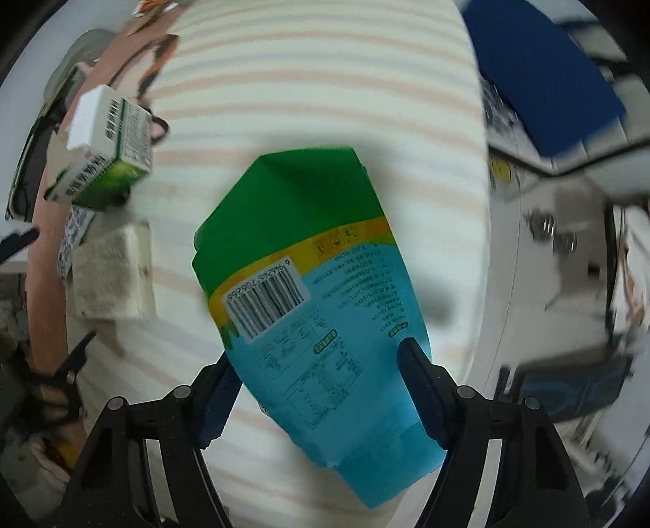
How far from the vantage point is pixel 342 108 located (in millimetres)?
152

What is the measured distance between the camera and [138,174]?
6.63 inches

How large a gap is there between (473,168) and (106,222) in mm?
328

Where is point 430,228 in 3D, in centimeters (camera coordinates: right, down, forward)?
(7.1, -3.1, 14.7)

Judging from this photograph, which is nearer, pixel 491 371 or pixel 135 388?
pixel 135 388

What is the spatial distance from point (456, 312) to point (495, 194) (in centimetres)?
95.1

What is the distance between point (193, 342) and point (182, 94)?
0.759 ft

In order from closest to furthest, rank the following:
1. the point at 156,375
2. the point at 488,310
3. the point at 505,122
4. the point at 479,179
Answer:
the point at 479,179
the point at 156,375
the point at 505,122
the point at 488,310

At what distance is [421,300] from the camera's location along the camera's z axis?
0.490ft

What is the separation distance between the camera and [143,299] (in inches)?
6.81

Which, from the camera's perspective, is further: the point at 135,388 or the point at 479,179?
the point at 135,388

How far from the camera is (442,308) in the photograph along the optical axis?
147 mm

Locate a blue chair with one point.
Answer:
[540, 68]

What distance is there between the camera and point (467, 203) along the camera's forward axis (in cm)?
14.2

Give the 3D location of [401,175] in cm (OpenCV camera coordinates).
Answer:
(5.3, -6.6, 14.8)

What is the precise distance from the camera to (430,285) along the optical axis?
0.148 metres

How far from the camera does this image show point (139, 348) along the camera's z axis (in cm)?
18.0

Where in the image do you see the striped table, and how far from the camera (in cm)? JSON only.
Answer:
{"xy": [325, 81], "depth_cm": 15.3}

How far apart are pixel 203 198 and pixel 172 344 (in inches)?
4.62
